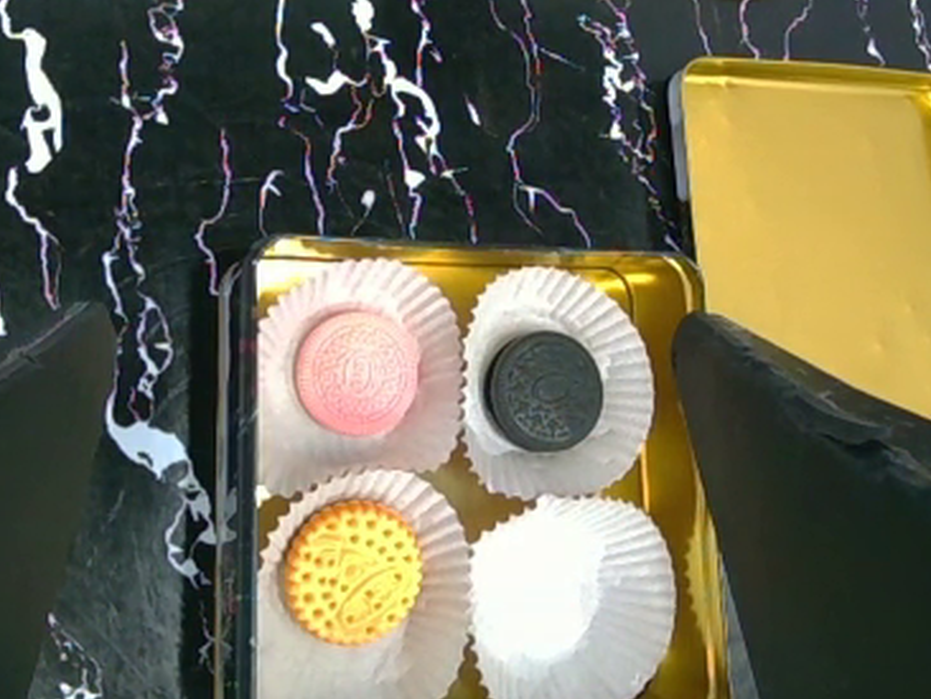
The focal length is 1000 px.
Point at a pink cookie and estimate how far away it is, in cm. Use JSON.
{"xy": [359, 354], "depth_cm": 35.8}
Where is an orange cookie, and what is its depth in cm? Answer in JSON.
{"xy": [354, 565], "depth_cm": 33.9}
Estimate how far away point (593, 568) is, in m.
0.36
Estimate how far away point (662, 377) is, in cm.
38.4
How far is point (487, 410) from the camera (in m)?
0.38
